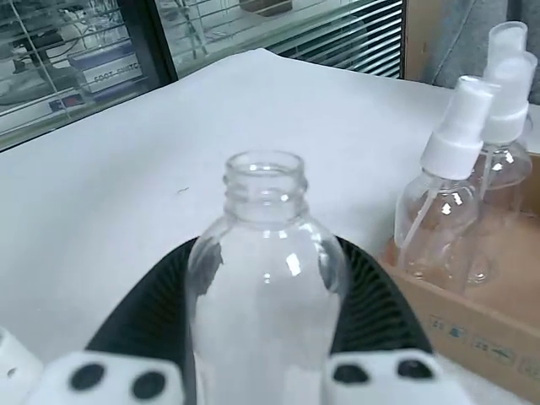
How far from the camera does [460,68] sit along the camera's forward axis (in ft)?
1.611

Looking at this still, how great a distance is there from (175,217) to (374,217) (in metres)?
0.207

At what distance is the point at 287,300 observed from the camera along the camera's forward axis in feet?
0.346

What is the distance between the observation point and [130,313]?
0.304ft

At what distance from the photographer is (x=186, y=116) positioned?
658 millimetres

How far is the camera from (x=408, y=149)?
18.42 inches

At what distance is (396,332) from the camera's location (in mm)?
88

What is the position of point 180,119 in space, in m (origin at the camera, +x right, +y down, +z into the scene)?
(-0.164, -0.141, 0.646)

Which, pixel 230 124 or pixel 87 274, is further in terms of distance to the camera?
pixel 230 124

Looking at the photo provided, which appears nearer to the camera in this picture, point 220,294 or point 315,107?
point 220,294

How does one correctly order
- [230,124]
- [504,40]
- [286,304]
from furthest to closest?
[230,124], [504,40], [286,304]

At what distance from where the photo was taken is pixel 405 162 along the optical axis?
44.6 centimetres

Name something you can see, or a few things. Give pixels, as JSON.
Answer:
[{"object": "clear bottle", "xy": [263, 295]}]

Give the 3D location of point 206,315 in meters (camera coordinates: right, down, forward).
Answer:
(-0.020, 0.031, 0.106)

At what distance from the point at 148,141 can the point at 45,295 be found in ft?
1.017

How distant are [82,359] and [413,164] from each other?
0.419 m

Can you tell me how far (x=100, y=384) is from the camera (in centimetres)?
7.1

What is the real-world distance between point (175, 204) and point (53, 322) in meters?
0.170
